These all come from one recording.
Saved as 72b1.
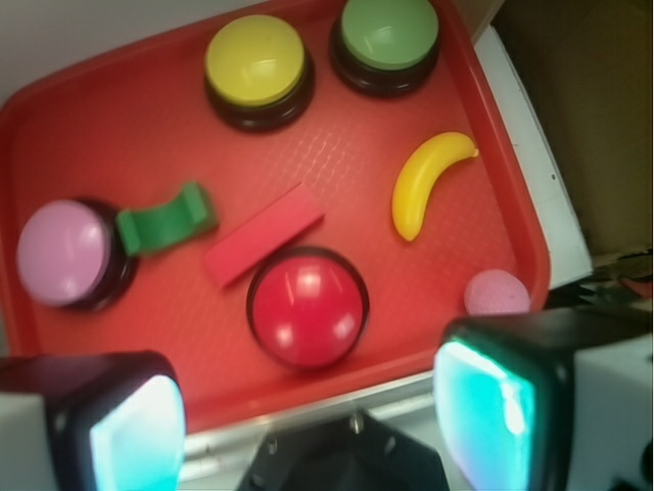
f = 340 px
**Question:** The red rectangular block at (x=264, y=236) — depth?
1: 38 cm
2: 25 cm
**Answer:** 2

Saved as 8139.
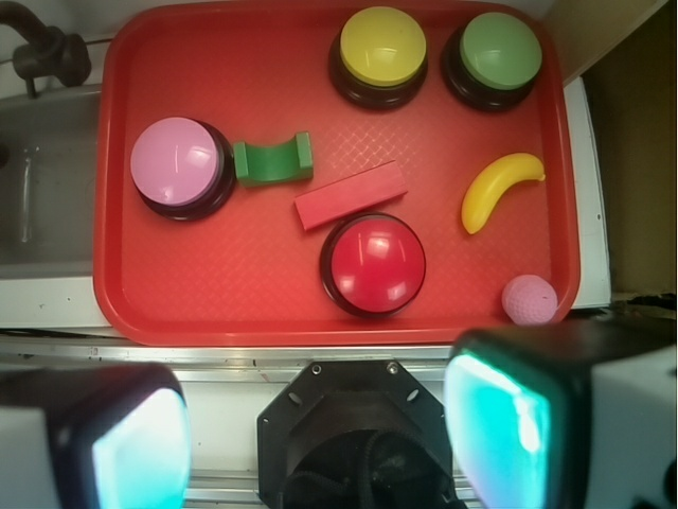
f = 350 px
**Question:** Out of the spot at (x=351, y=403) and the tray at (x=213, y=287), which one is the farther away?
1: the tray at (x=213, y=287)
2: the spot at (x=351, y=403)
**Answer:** 1

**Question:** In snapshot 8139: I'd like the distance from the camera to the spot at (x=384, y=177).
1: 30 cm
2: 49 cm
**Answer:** 1

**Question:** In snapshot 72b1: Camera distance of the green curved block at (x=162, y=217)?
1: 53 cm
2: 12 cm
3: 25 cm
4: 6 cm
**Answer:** 3

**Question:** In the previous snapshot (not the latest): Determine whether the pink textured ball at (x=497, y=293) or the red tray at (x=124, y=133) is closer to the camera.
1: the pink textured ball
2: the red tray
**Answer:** 1

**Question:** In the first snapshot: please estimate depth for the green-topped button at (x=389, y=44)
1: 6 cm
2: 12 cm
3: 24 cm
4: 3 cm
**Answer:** 3

